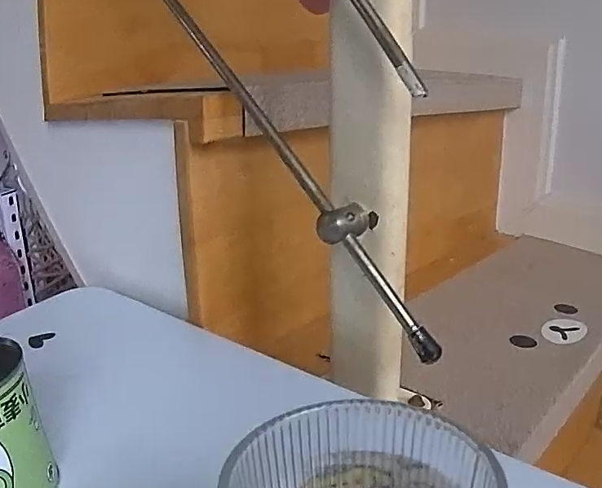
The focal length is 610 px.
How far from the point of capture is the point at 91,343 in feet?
1.57

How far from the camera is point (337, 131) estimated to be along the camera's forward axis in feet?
1.32

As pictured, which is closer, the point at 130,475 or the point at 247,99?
the point at 130,475

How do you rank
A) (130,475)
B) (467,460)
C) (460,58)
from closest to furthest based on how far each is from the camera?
(467,460) < (130,475) < (460,58)

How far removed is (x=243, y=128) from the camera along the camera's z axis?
462mm

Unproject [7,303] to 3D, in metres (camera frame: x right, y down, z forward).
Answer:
(-0.383, 0.060, 0.730)

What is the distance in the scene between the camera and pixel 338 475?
157mm

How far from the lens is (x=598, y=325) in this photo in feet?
1.93

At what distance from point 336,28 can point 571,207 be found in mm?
587

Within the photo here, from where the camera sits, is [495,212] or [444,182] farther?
[495,212]

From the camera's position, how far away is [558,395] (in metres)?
0.46

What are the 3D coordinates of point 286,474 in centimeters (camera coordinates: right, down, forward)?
(-0.4, 6.0, 15.2)

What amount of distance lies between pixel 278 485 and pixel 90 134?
18.88 inches

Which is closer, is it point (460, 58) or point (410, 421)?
point (410, 421)

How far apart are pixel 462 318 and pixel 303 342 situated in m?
0.17

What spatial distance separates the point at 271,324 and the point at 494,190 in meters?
0.48

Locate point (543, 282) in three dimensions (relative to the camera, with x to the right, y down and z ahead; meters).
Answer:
(0.294, 0.039, 0.702)

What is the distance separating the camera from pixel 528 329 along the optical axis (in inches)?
22.78

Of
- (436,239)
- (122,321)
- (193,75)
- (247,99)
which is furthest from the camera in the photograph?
(436,239)

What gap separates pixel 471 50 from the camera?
0.87 m

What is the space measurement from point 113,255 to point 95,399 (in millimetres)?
209

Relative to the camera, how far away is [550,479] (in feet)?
0.97

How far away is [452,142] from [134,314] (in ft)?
1.45
